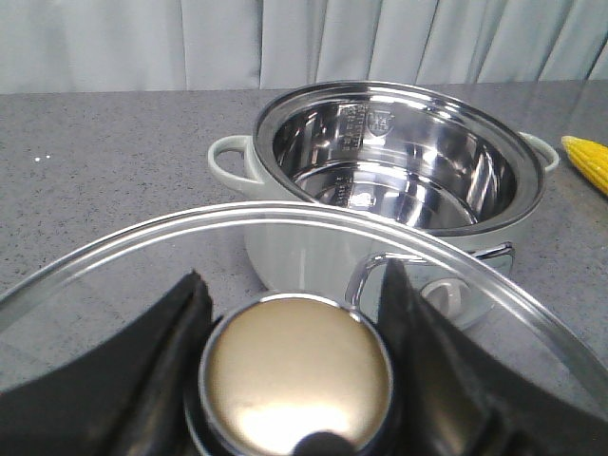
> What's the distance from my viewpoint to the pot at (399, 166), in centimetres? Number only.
48.5
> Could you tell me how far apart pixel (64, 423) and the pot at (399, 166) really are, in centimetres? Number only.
44.8
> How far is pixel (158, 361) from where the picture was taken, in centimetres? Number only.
8.2
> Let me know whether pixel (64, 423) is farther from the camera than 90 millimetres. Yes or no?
no
